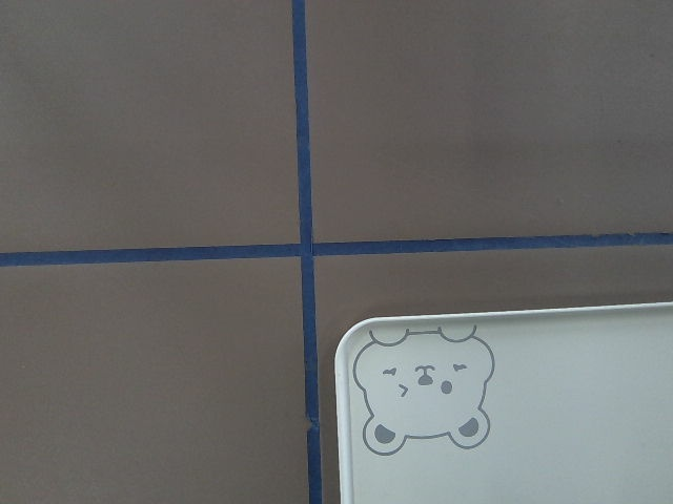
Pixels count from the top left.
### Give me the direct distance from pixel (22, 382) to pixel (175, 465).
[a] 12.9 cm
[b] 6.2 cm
[a]

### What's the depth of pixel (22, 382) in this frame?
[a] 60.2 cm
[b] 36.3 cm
[b]

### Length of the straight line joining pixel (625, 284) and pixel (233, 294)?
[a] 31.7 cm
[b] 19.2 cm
[a]

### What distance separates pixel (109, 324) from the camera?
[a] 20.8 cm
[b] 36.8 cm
[b]

